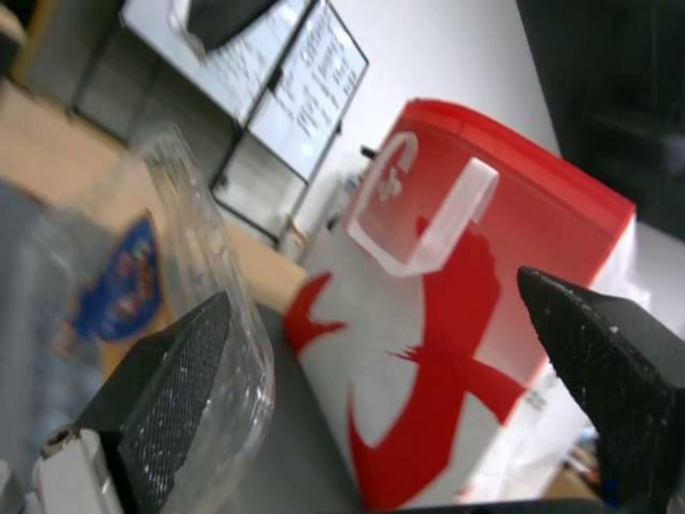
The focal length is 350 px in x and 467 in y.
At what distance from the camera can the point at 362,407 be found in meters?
0.342

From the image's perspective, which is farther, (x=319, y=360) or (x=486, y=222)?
(x=319, y=360)

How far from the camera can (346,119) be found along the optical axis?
114.82 inches

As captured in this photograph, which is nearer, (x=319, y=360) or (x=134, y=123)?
(x=319, y=360)

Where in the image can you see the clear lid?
(206, 285)

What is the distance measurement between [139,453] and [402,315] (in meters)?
0.282

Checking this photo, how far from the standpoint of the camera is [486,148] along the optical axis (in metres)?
0.309

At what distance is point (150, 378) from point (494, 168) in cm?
29.7

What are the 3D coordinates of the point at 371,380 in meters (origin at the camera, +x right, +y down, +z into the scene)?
(0.028, 0.090, 0.343)

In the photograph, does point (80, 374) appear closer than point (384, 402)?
Yes

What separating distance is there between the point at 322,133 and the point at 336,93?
244 mm

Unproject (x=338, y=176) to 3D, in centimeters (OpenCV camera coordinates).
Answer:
(-4.1, -55.0, 309.2)

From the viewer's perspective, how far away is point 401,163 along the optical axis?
381 millimetres

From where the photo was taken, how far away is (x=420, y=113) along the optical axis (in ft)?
1.280

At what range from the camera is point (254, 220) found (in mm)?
2915

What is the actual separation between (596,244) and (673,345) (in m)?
0.219

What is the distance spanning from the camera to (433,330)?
311 millimetres

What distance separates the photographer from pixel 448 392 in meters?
0.292
